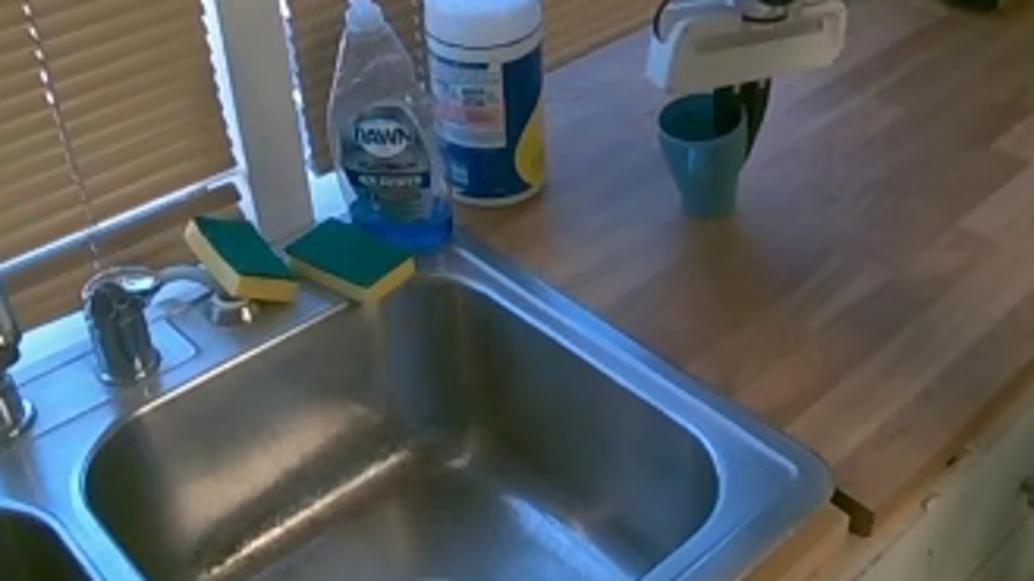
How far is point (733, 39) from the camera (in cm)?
112.3
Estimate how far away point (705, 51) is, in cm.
111.1
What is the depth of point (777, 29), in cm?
114.3
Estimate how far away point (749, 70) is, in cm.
114.6
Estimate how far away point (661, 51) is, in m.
1.101
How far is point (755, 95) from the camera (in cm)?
117.4
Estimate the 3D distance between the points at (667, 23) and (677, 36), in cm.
1.5
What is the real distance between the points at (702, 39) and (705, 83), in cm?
4.4
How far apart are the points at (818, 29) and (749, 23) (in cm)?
8.8
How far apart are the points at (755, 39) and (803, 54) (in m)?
0.059
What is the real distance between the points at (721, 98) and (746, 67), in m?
0.043
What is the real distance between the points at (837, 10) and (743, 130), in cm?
14.1
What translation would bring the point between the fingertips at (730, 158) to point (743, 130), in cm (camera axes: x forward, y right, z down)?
-2.1, 0.9, -2.7
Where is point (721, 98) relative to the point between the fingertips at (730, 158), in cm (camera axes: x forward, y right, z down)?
-4.5, -1.4, -5.6
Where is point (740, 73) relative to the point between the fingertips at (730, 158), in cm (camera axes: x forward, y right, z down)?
-7.2, 0.0, -7.9
